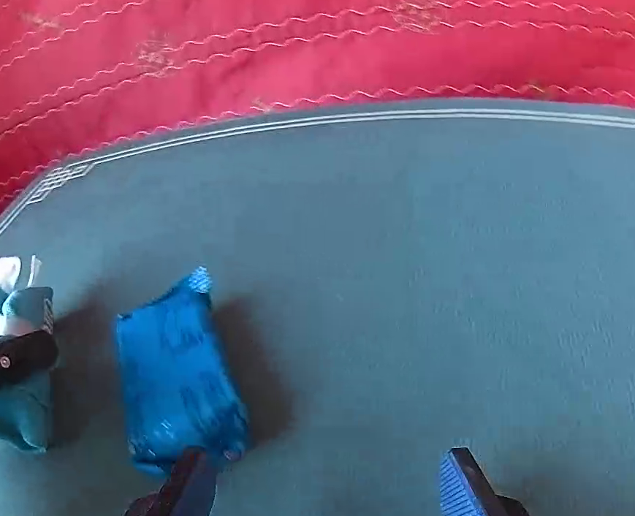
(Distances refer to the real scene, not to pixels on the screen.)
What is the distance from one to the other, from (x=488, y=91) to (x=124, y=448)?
0.47 meters

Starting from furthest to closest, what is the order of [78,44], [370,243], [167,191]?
[78,44], [167,191], [370,243]

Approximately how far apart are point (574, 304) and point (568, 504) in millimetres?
95

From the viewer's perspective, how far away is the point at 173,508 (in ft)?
0.26

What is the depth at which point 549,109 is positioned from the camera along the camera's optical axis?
0.34 m

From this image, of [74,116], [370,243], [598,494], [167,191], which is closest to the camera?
[598,494]

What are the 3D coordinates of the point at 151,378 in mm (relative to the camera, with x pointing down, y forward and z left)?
(46, 165, 66)

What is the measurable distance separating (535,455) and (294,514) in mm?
87

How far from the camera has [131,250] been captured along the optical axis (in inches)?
11.36

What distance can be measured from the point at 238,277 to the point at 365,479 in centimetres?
13.4

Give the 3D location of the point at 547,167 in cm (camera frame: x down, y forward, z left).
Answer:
(-6.5, 27.0, -15.1)

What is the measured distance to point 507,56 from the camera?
0.43 meters

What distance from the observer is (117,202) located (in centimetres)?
35.3

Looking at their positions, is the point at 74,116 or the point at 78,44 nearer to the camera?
the point at 78,44

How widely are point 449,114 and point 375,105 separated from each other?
0.227ft

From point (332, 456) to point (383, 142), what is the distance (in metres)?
0.24

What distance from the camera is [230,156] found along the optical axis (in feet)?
1.20

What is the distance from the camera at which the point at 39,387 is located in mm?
174

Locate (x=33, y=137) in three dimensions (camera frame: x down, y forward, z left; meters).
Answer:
(-0.196, 0.558, 0.413)

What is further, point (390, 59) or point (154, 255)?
point (390, 59)

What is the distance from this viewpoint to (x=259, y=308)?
0.22 meters

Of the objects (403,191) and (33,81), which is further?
(33,81)

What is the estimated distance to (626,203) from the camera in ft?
0.76
